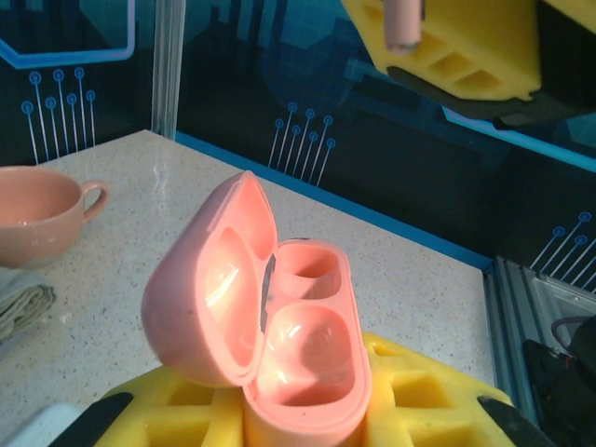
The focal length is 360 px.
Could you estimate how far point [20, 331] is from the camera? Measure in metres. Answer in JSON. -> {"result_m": 0.31}
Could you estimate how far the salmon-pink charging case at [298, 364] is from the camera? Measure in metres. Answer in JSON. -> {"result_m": 0.07}
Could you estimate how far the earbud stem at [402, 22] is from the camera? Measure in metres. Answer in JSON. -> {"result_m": 0.06}
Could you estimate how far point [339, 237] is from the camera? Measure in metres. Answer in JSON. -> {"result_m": 0.59}
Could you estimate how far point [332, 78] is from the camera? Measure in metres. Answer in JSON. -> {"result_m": 0.64}
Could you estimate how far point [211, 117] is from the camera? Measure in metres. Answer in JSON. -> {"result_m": 0.76}
